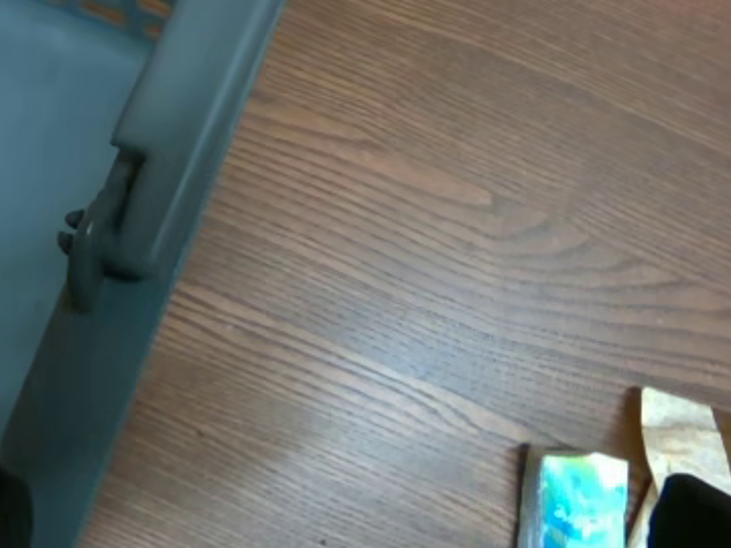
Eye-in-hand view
Say whether the teal packet near (571, 484) is left of the gripper.
Answer: No.
How far to go forward till I'm level with the teal packet near (571, 484)?
Answer: 197 millimetres.
